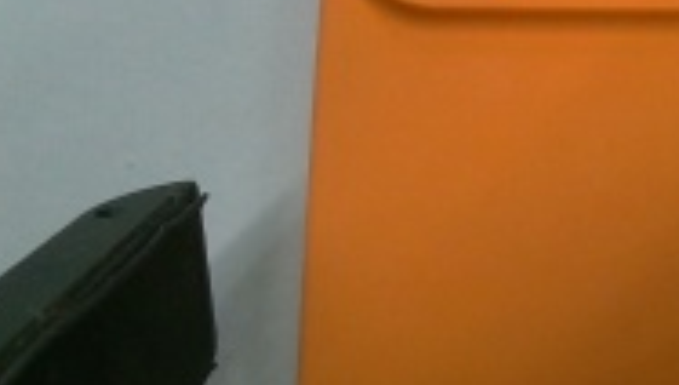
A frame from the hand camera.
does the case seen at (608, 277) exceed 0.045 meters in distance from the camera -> yep
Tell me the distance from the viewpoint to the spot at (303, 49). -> 11.7 centimeters
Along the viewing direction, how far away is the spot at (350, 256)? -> 9.8 centimeters
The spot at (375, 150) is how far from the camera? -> 10.0 centimeters
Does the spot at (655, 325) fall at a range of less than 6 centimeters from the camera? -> nope
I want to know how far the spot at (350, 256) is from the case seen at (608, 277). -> 3.2 centimeters
